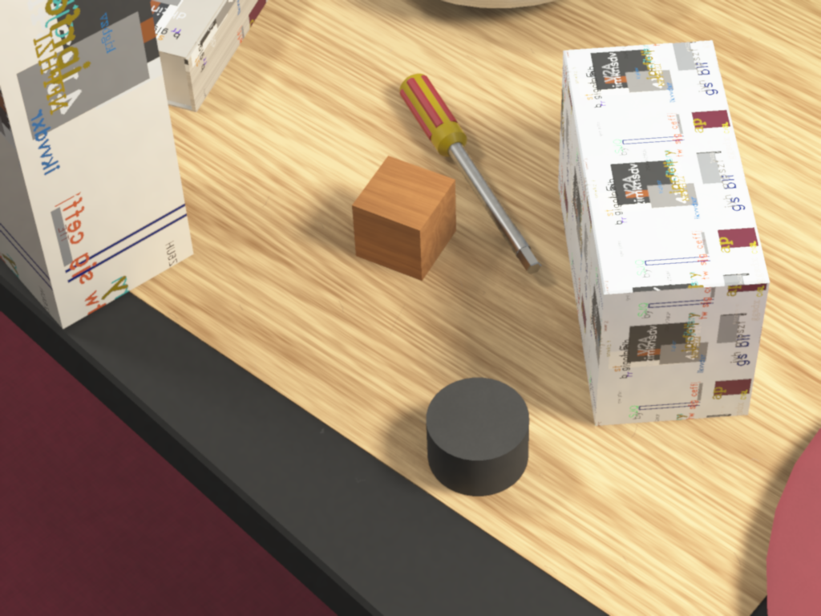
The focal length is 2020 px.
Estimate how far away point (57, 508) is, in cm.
190.6
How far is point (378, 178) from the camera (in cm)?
83.6
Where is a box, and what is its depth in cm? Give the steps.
Position in the image: (659, 234)
Opposite edges: (634, 46), (692, 418)
Apparent size = sqrt((692 - 634)^2 + (418 - 46)^2) = 376 px
True size ≈ 15.0 cm
Depth = focal length * true size / apparent size = 2020 * 15.0 / 376 = 80.6 cm
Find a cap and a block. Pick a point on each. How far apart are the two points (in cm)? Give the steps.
Cap: at (478, 436), depth ≈ 75.9 cm
Block: at (404, 217), depth ≈ 82.1 cm
Difference across the image ≈ 9.0 cm
Depth difference = 82.1 - 75.9 = 6.2 cm
Distance = sqrt(difference across the image^2 + depth difference^2) = sqrt(9.0^2 + 6.2^2) = 10.9 cm
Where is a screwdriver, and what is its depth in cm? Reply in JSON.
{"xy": [454, 147], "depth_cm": 87.5}
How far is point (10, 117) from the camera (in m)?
0.736
